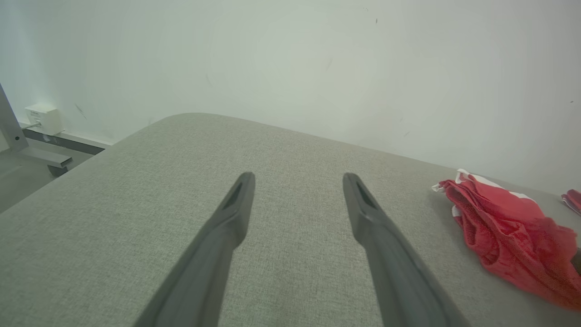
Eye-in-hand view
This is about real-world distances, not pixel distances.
dist point (522, 152) to point (180, 139) ... 89 cm
point (271, 305) z-depth ... 18 cm
sensor-to-point (522, 152) distance ... 61 cm
viewer distance to point (112, 41) ... 60 cm
point (69, 265) vs point (178, 144) nearer camera ... point (69, 265)
point (134, 201) depth value ... 24 cm
point (180, 139) depth ... 36 cm
